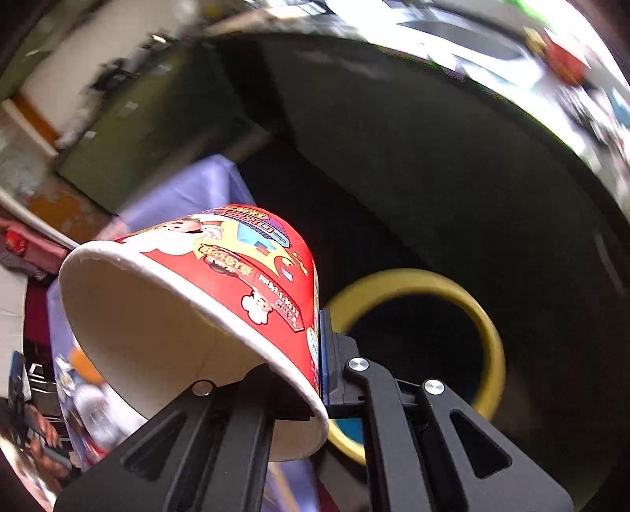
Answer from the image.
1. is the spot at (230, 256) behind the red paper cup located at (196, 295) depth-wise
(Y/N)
Y
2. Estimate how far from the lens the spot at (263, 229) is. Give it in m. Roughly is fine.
Approx. 0.10 metres
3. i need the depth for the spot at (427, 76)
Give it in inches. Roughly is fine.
Approx. 11 inches
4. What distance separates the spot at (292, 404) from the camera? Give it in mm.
Approx. 67 millimetres
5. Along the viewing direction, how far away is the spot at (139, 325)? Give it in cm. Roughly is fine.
Approx. 11 centimetres
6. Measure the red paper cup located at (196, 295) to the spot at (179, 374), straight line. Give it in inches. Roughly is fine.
Approx. 4 inches
